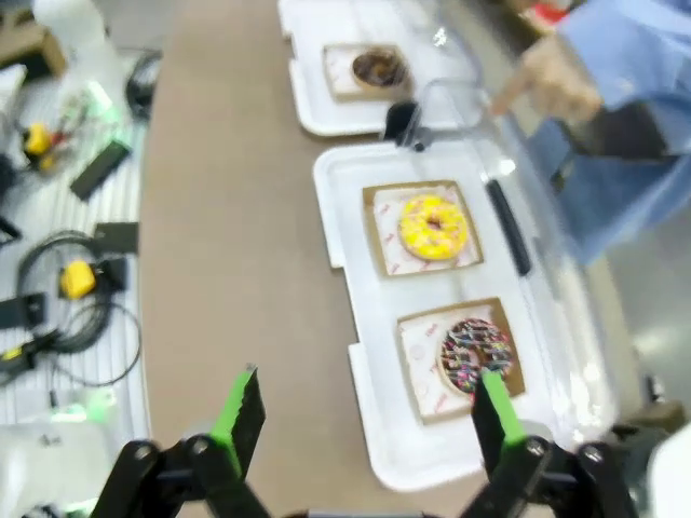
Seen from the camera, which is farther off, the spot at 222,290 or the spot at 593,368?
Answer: Of the spot at 222,290 and the spot at 593,368, the one with the larger depth is the spot at 222,290.
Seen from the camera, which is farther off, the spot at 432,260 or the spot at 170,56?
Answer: Of the spot at 432,260 and the spot at 170,56, the one with the larger depth is the spot at 170,56.
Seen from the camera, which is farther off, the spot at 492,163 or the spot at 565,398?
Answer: Of the spot at 492,163 and the spot at 565,398, the one with the larger depth is the spot at 492,163.
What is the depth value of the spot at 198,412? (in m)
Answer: The camera sees the spot at 198,412 at a depth of 0.422 metres.
